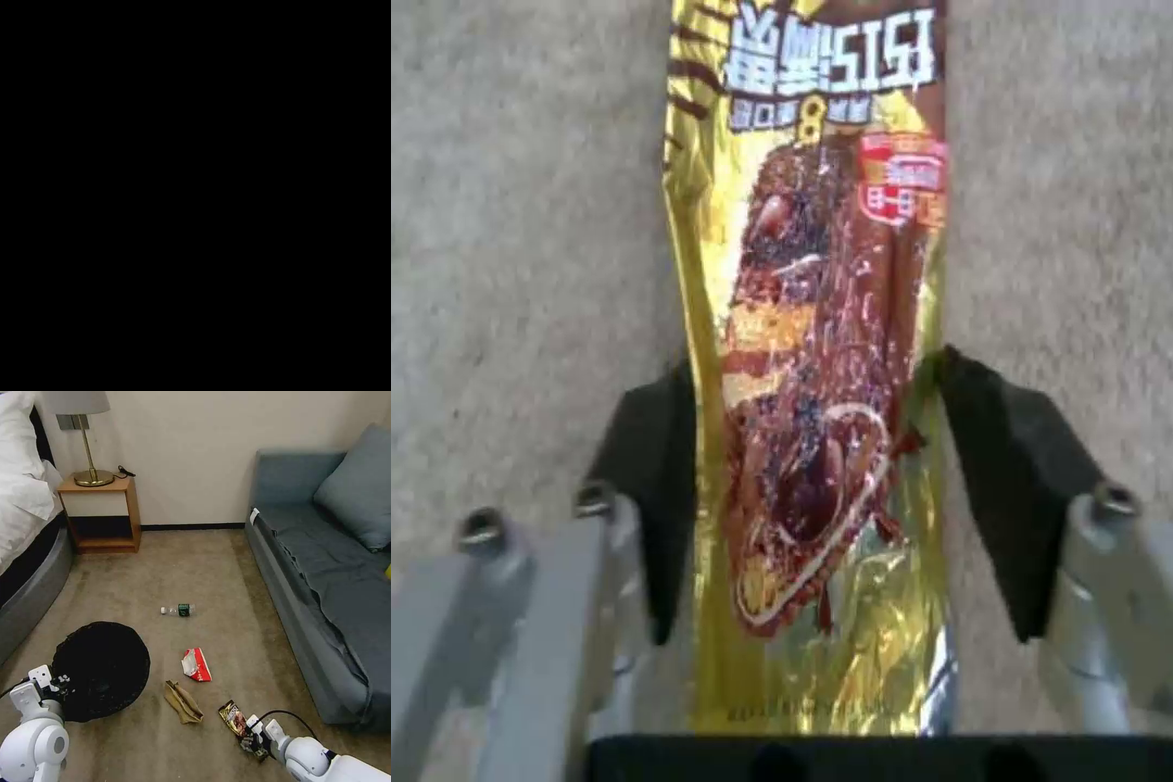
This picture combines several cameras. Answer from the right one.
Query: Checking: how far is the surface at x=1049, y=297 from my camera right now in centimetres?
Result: 13.9 centimetres
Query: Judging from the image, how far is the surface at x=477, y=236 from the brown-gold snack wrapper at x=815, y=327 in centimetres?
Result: 8.1 centimetres
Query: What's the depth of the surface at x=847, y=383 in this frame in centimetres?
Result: 11.9 centimetres
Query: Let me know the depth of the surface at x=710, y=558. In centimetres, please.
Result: 11.6 centimetres
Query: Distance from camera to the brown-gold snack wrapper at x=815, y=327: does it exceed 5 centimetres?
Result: yep
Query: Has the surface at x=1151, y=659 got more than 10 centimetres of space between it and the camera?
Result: nope
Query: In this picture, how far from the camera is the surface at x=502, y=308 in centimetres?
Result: 12.3 centimetres
